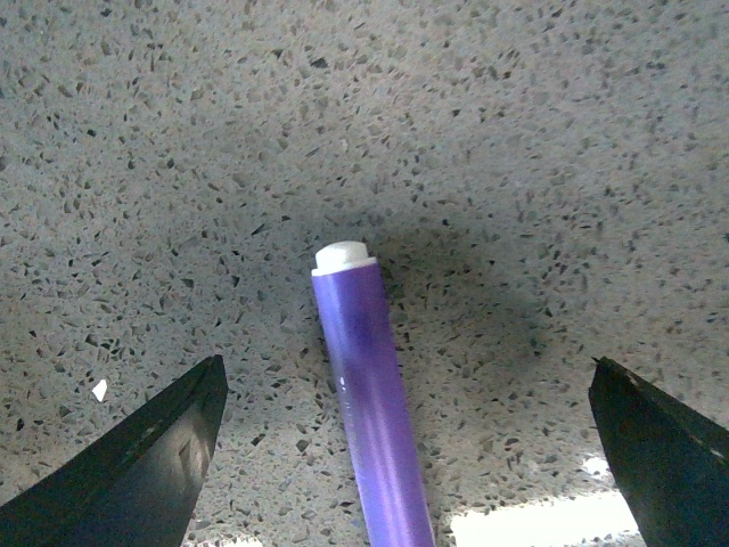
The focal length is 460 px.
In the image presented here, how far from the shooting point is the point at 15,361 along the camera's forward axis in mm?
112

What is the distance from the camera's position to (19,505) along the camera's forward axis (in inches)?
2.32

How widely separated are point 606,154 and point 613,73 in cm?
2.0

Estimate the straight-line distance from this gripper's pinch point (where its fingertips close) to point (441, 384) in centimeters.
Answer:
1.8

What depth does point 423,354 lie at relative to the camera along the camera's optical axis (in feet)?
0.376

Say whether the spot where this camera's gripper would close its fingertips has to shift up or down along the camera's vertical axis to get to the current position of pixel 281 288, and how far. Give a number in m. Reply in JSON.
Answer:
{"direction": "up", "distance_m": 0.019}

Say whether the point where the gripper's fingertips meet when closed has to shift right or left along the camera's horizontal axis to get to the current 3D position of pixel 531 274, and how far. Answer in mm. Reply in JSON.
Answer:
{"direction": "right", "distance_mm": 33}

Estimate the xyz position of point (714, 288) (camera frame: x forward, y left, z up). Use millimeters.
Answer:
(116, -90, -2)

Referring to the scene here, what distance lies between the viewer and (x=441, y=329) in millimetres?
114

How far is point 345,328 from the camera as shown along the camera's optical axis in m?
0.101

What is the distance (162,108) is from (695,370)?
15.1 centimetres

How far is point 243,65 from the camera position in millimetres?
111

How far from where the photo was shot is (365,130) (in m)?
0.112

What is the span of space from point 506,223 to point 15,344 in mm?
126

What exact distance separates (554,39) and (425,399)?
9.6 cm

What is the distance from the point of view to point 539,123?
113mm

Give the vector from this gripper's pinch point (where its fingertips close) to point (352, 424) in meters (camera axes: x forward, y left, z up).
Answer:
(0.003, 0.012, -0.012)

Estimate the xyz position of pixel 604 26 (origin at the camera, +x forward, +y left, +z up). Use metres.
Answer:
(0.113, -0.060, 0.064)

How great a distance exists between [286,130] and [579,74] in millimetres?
75

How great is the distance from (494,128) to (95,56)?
10.0 cm

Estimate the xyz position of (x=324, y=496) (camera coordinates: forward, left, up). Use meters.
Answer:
(0.115, 0.010, -0.055)

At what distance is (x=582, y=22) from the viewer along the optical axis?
0.113 meters
